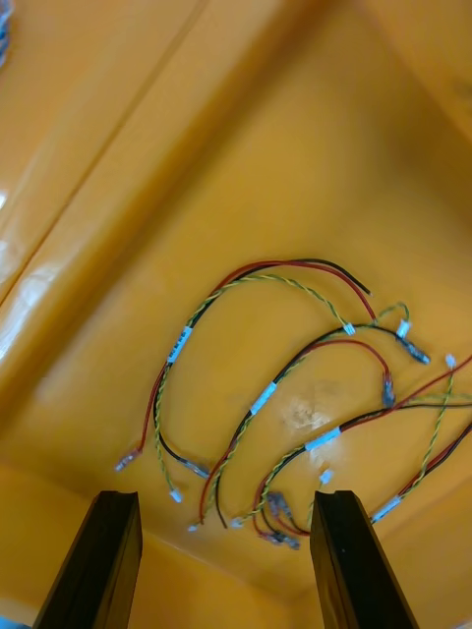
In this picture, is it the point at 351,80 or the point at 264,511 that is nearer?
the point at 351,80

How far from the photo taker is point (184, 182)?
0.577 feet

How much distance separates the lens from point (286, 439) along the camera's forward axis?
9.39 inches

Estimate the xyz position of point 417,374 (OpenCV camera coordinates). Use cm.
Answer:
(10.9, 3.5, 22.2)

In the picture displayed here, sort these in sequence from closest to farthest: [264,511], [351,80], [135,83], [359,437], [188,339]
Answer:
[135,83] → [351,80] → [188,339] → [359,437] → [264,511]

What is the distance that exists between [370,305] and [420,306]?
0.090 feet

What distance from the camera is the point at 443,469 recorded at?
0.830 feet

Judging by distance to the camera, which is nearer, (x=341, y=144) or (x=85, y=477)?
(x=341, y=144)

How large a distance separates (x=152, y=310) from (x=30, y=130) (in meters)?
0.097

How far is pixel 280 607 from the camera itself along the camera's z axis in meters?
0.303

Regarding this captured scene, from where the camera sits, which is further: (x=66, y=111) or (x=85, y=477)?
(x=85, y=477)

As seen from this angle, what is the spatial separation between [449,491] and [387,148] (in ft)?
0.751

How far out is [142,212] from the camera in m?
0.149

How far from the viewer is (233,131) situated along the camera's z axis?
168 mm

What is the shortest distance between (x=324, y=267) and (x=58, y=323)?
123 millimetres

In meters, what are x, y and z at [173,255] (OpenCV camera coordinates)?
(-0.026, -0.029, 0.190)

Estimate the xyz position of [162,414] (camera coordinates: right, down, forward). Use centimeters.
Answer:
(-3.8, 5.9, 22.7)

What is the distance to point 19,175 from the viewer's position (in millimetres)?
172

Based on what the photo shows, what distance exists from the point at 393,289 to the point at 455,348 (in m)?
0.055

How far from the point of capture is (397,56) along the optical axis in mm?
160

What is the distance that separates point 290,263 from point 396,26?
105 mm

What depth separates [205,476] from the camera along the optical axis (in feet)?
0.792

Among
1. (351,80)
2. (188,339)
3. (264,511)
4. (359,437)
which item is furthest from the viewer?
(264,511)
